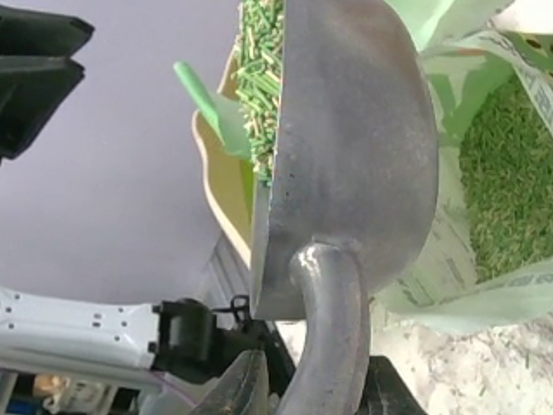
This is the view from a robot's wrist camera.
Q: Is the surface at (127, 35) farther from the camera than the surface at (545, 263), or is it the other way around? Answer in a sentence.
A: Looking at the surface at (127, 35) and the surface at (545, 263), the one further back is the surface at (127, 35).
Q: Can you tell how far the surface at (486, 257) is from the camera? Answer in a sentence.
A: The surface at (486, 257) appears at a camera distance of 442 millimeters.
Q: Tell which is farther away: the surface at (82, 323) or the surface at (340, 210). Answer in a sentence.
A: Of the surface at (82, 323) and the surface at (340, 210), the camera is farther from the surface at (82, 323).
